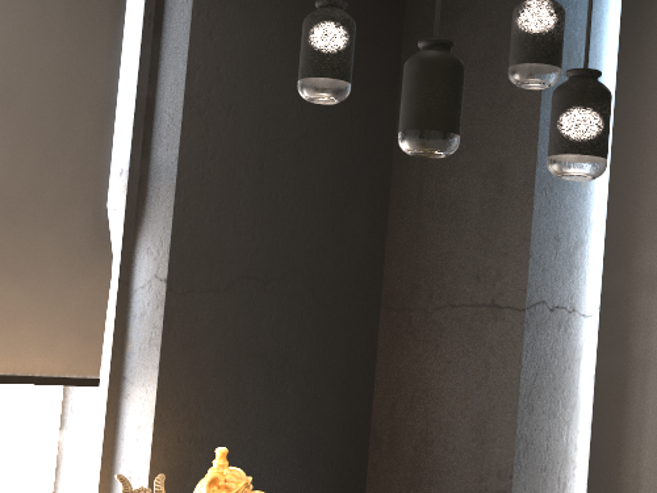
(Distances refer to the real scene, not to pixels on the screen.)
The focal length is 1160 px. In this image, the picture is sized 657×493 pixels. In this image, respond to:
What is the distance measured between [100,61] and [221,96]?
0.44 meters

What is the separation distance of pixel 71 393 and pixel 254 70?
1358 mm

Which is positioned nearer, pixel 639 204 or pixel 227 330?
pixel 227 330

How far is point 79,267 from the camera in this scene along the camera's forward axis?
3.94 m

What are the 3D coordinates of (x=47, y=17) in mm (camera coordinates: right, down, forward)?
(-945, -772, 3842)

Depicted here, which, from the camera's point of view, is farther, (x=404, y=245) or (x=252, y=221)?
(x=404, y=245)

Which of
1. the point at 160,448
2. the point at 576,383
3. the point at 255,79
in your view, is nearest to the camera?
the point at 160,448

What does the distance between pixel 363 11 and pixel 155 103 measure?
3.33ft

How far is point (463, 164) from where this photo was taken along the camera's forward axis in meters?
4.53

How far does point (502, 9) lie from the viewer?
176 inches

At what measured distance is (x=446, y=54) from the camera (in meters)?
2.34

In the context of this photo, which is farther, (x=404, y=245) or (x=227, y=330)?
(x=404, y=245)

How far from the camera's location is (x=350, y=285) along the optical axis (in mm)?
4614

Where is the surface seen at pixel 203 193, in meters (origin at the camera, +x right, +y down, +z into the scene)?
(-0.44, -0.18, 4.06)

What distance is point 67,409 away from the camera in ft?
13.8

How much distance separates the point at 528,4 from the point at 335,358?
6.78ft

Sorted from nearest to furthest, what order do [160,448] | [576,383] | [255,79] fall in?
[160,448] → [255,79] → [576,383]

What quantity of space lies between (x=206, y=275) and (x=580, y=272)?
1.44 meters

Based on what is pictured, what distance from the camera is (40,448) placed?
4202mm

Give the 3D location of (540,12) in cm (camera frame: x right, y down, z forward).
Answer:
(50, -55, 280)

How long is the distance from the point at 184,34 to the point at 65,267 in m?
0.91

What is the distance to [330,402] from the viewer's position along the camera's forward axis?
4.55 meters

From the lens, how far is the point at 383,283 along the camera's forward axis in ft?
15.6
